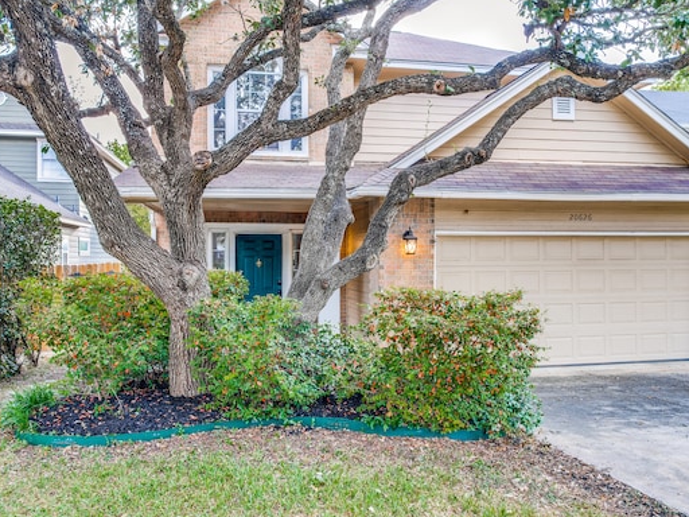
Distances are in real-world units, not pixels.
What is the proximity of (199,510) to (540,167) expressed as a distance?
24.9 ft

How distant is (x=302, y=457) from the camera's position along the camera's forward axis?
4398 millimetres

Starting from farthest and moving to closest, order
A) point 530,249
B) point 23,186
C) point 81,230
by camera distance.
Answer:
point 81,230, point 23,186, point 530,249

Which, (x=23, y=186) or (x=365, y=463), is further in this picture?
(x=23, y=186)

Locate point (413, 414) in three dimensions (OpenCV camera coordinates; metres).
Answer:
(0.63, 1.42, 4.89)

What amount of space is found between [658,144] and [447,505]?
332 inches

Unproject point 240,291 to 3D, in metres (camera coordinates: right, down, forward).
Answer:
(-1.33, 0.42, 6.83)

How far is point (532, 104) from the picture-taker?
605 cm

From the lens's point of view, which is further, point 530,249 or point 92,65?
point 530,249

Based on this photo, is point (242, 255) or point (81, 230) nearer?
point (242, 255)

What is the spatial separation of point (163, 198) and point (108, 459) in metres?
2.49

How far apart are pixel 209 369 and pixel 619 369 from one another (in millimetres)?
6645

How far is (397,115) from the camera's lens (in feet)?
35.1

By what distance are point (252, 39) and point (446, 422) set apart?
4.84 m

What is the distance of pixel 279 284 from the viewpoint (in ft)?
35.8

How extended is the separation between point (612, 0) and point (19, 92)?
23.5 feet

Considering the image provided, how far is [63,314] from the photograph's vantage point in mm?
5299

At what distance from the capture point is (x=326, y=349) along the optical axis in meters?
5.67

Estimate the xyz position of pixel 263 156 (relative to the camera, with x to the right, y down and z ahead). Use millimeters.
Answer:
(-1553, -1937, 10187)

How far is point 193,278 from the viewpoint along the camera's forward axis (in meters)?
5.39

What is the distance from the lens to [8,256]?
761cm

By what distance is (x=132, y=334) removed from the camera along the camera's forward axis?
5667 millimetres

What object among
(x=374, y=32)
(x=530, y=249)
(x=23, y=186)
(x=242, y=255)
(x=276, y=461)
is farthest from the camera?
(x=23, y=186)
